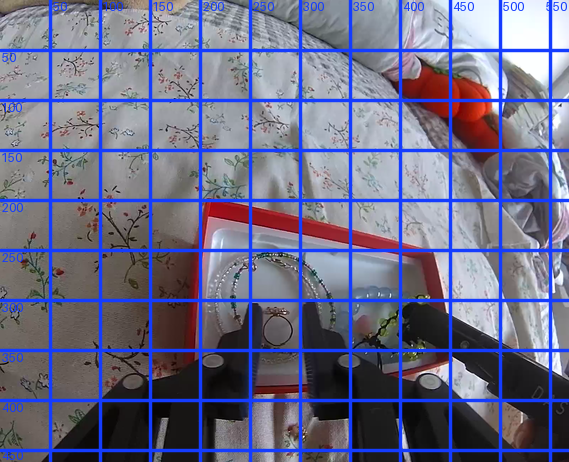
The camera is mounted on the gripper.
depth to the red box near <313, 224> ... 151 millimetres
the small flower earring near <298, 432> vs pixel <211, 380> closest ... Pixel <211, 380>
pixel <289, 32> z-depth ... 424 millimetres
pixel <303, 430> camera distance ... 143 millimetres
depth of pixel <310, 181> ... 249 millimetres
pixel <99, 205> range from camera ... 145 millimetres
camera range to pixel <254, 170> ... 228 millimetres
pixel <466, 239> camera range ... 389 millimetres
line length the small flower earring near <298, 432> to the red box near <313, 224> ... 140 millimetres
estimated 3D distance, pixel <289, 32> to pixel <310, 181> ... 420 millimetres
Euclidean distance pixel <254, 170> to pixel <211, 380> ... 191 millimetres
